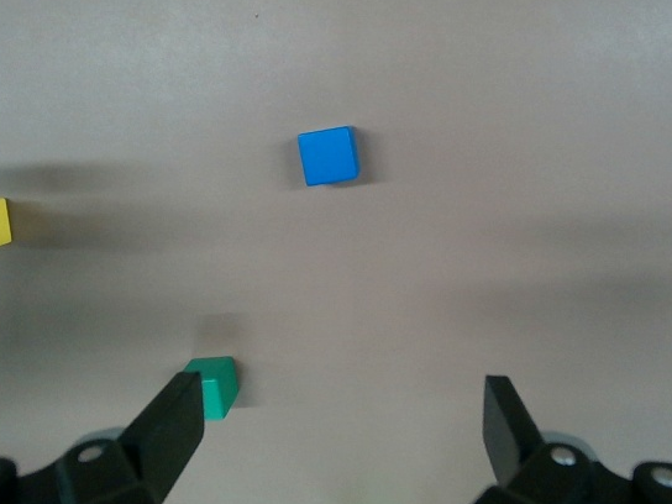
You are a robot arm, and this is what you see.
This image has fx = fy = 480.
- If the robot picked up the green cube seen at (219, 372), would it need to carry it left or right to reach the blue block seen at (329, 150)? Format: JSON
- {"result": "right"}
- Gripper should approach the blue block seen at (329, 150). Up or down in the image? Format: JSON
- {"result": "up"}
